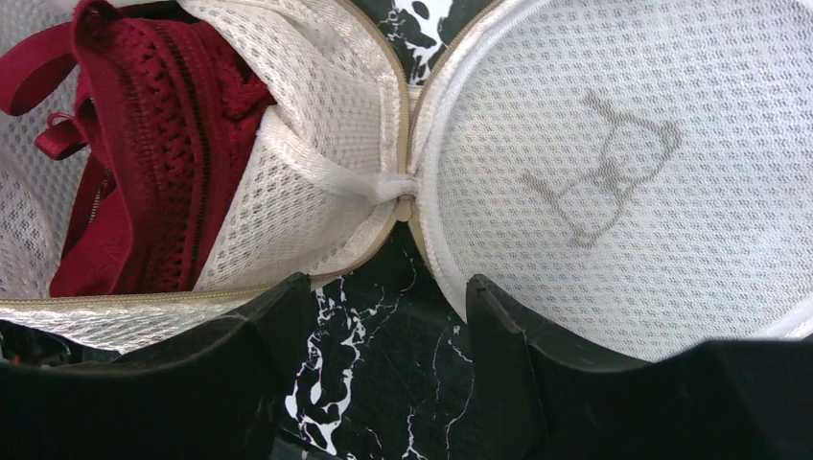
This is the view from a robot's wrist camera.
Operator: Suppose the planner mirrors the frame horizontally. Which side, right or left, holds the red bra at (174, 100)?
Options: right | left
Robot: right
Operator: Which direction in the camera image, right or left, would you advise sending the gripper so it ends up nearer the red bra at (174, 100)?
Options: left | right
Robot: left
